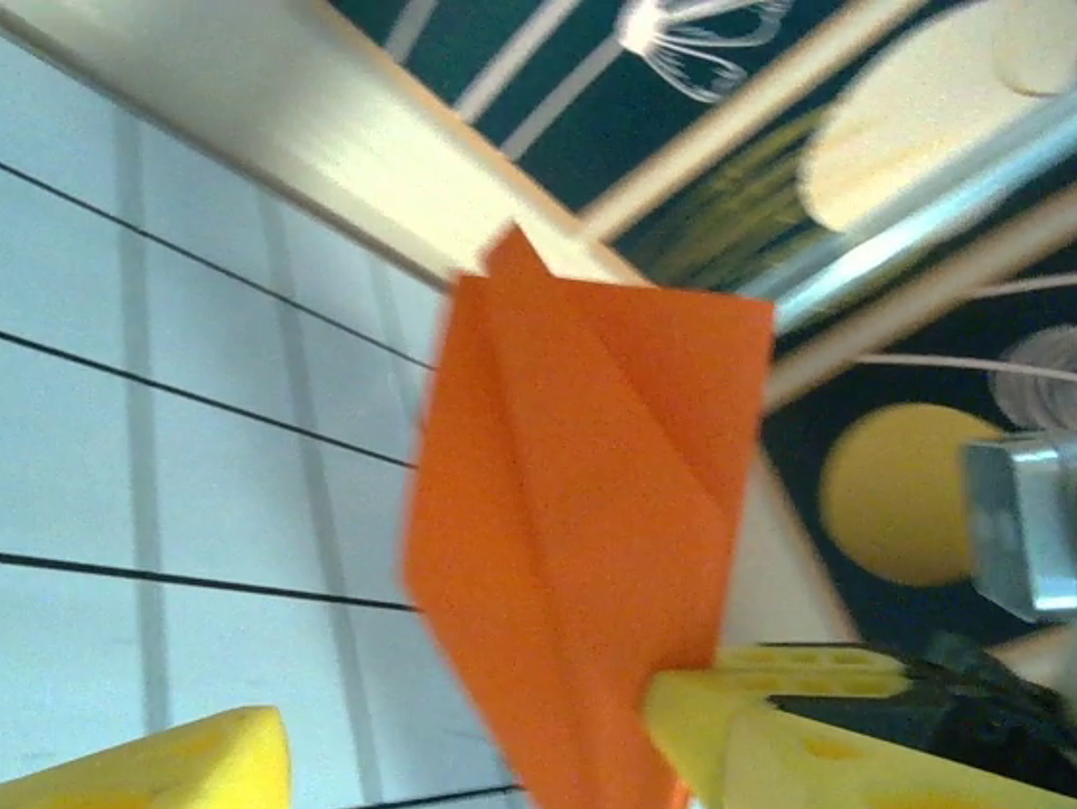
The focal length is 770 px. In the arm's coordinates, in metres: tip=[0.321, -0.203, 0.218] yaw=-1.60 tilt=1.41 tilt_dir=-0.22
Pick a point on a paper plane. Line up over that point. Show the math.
Paper plane: pixel (574, 560)
Going straight down, the gripper lands: below the picture
Gap right in the picture ≈ 0.064 m
Gap up in the picture ≈ 0.092 m
Picture right, in the arm's axes = (cos(yaw), sin(yaw)) = (cos(-1.60), sin(-1.60)) = (-0.029, -1.000)
Picture up, in the arm's axes = (-sin(yaw), cos(yaw)) = (1.000, -0.029)
Move = gap right × picture right + gap up × picture up = 0.064 × (-0.029, -1.000) + 0.092 × (1.000, -0.029) = (0.090, -0.067) m
Target = tip + move = (0.321, -0.203) + (0.090, -0.067) = (0.411, -0.270) m
Distance to move = √(0.090² + (-0.067)²) = 0.112 m
Lined up before moving (within 0.02 m)? 0.112 ≥ 0.02, so no
